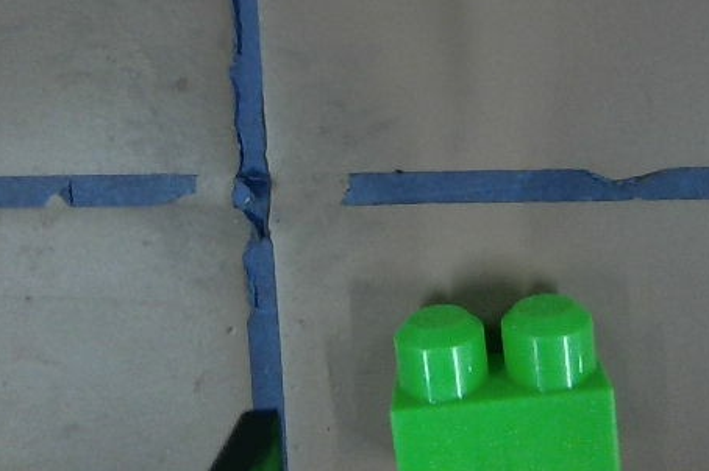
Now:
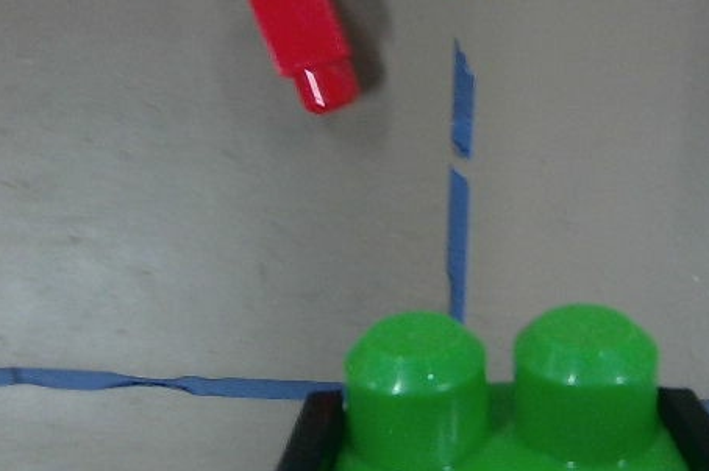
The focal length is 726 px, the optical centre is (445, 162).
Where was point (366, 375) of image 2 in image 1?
moved
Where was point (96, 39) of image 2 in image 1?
out of view
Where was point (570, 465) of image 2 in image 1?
moved
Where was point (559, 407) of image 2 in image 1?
moved
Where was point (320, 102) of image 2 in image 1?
out of view
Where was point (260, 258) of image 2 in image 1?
out of view
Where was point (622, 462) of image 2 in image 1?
moved
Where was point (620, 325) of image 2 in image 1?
moved
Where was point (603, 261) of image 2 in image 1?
out of view
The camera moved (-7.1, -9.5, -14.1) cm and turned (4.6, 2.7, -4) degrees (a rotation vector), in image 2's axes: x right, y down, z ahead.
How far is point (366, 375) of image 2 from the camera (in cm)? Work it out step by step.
In image 1: it moved, so can't triangulate
Depth by eye ~ 13.1 cm
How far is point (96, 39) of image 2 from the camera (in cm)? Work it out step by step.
In image 1: out of view, so can't triangulate
Depth by eye ~ 33.3 cm
